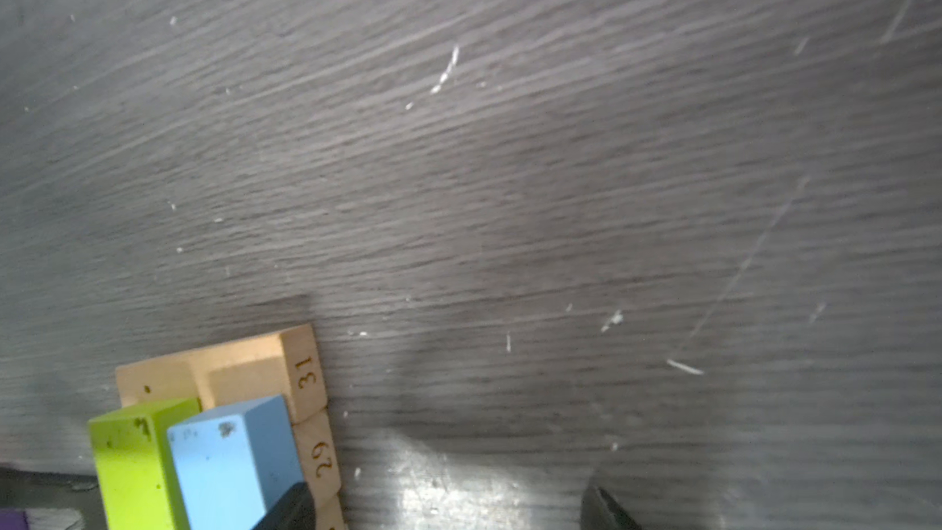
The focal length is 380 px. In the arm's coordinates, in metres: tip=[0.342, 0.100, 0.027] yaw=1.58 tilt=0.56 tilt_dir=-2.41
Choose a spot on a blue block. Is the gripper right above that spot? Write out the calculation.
Blue block: at (234, 448)
Going straight down, the gripper lands at: (464, 475)
Offset right in the picture ≈ -0.052 m
Offset up in the picture ≈ 0.010 m
Picture right, in the arm's axes = (cos(yaw), sin(yaw)) = (cos(1.58), sin(1.58)) = (-0.009, 1.000)
Picture up, in the arm's axes = (-sin(yaw), cos(yaw)) = (-1.000, -0.009)
Move = offset right · picture right + offset up · picture up = -0.052 · (-0.009, 1.000) + 0.010 · (-1.000, -0.009) = (-0.010, -0.052) m
New position = tip + move = (0.342, 0.100) + (-0.010, -0.052) = (0.332, 0.048) m
Distance to move = √((-0.010)² + (-0.052)²) = 0.053 m
Lined up (within 0.02 m)? 0.053 ≥ 0.02, so no
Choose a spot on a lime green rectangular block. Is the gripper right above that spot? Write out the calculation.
Lime green rectangular block: at (139, 484)
Going straight down, the gripper lands at: (464, 475)
Offset right in the picture ≈ -0.090 m
Offset up in the picture ≈ -0.005 m
Picture right, in the arm's axes = (cos(yaw), sin(yaw)) = (cos(1.58), sin(1.58)) = (-0.009, 1.000)
Picture up, in the arm's axes = (-sin(yaw), cos(yaw)) = (-1.000, -0.009)
Move = offset right · picture right + offset up · picture up = -0.090 · (-0.009, 1.000) + (-0.005) · (-1.000, -0.009) = (0.006, -0.090) m
New position = tip + move = (0.342, 0.100) + (0.006, -0.090) = (0.348, 0.010) m
Distance to move = √(0.006² + (-0.090)²) = 0.090 m
Lined up (within 0.02 m)? 0.090 ≥ 0.02, so no
